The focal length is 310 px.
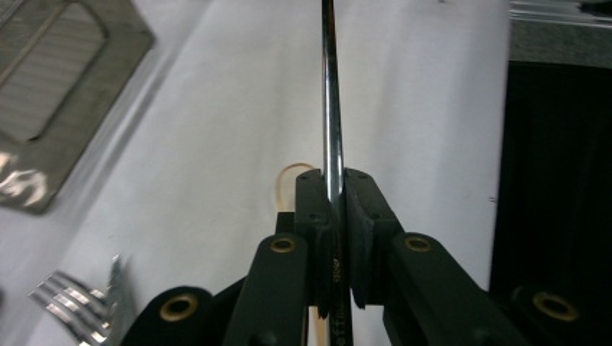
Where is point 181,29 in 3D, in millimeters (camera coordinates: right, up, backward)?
(-95, 110, -238)

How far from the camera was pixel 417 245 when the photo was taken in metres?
0.07

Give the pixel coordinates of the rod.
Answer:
(329,108)

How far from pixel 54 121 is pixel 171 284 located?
11.5 cm

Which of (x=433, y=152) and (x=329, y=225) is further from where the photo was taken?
(x=433, y=152)

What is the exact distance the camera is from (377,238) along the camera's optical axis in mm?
76

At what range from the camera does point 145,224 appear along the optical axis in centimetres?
17.9

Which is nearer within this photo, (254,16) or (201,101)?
(201,101)

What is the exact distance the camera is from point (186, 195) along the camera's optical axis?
0.602 ft

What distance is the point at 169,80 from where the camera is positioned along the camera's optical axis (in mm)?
219

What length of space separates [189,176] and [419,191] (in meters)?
0.13

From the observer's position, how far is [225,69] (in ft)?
0.71

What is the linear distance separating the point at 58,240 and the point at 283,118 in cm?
15.0

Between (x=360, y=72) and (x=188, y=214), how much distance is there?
0.452ft

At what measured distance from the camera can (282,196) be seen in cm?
17.7

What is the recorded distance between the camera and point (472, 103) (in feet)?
0.61

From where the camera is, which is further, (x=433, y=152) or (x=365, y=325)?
(x=433, y=152)

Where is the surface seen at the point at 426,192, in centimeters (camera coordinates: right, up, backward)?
(6.5, -1.0, -16.8)
